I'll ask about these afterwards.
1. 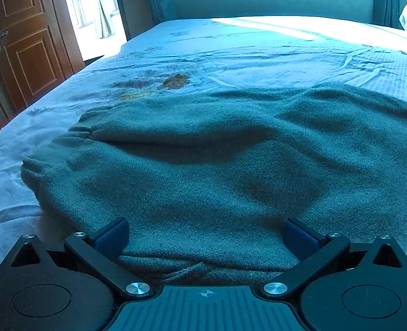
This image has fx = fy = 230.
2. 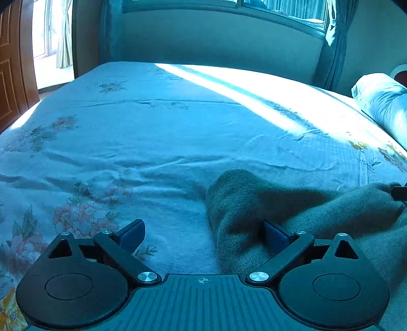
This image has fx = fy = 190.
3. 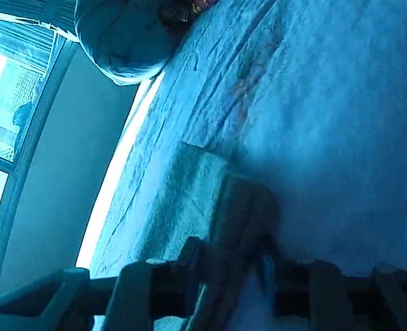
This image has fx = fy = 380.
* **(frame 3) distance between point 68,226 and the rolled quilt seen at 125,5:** 142 cm
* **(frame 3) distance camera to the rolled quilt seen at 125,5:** 75 cm
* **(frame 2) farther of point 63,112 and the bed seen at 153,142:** point 63,112
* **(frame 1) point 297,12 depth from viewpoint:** 134 cm
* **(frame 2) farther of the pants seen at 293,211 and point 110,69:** point 110,69
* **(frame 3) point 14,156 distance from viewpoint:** 195 cm
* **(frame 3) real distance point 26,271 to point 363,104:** 210 cm
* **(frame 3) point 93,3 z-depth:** 74 cm
